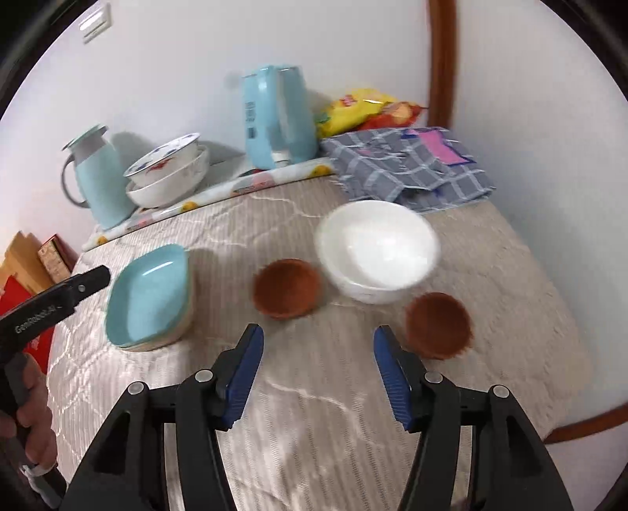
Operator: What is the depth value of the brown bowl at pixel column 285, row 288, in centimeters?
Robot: Roughly 26.1 cm.
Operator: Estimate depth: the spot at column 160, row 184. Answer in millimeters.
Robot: The depth is 335 mm.
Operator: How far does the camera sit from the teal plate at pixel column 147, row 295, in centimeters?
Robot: It's roughly 26.9 cm from the lens.
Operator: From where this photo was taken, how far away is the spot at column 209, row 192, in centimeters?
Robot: Roughly 38.6 cm.
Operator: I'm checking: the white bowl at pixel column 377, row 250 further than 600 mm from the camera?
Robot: No.
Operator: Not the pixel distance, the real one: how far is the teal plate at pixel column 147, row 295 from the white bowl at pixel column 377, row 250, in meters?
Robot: I'd say 0.308 m.
